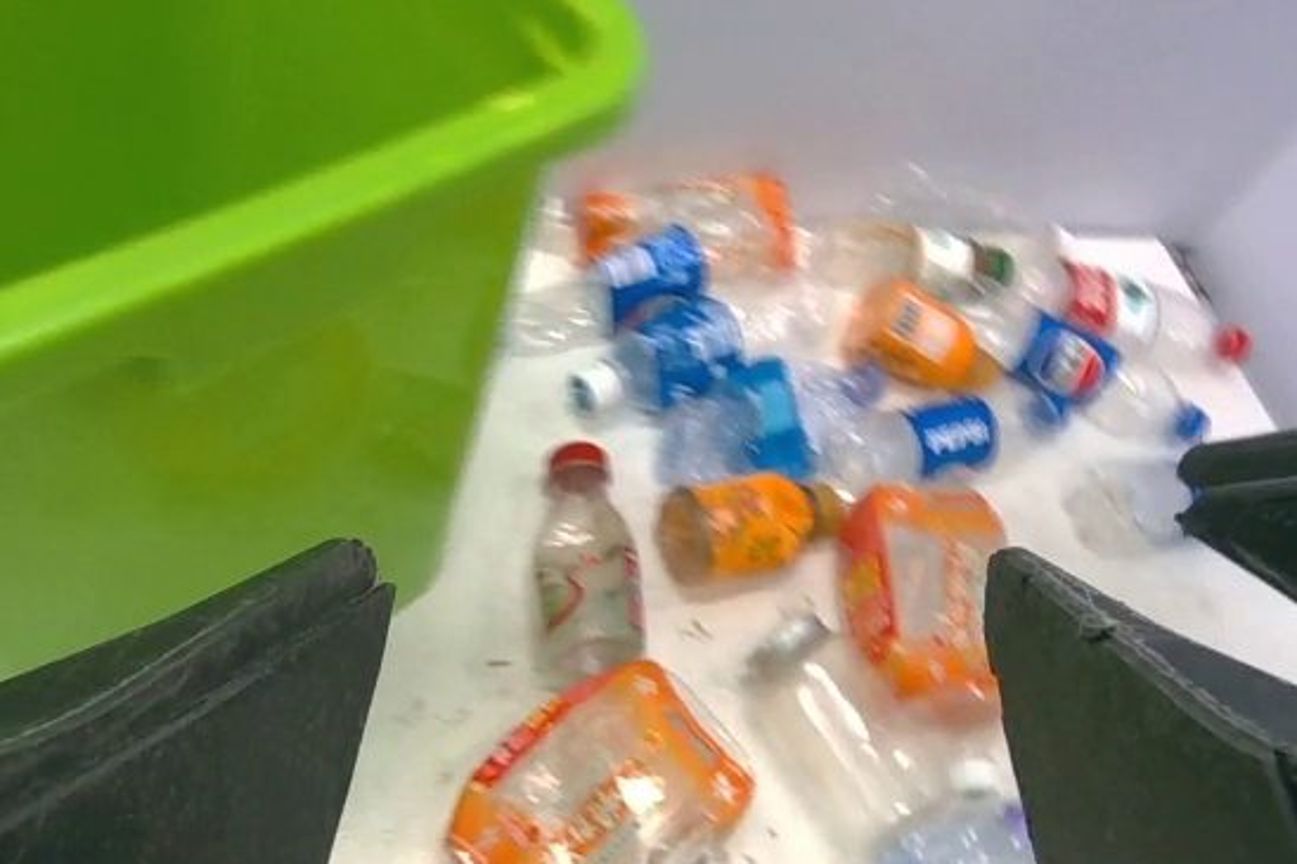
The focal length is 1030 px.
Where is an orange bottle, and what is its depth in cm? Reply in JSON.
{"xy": [737, 524], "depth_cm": 62.6}
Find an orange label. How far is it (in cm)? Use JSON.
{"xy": [611, 789], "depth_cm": 51.7}
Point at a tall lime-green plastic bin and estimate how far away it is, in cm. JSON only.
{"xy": [152, 114], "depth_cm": 49.9}
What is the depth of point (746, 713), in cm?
62.4
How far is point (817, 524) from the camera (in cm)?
67.7
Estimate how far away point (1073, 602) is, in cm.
11.5
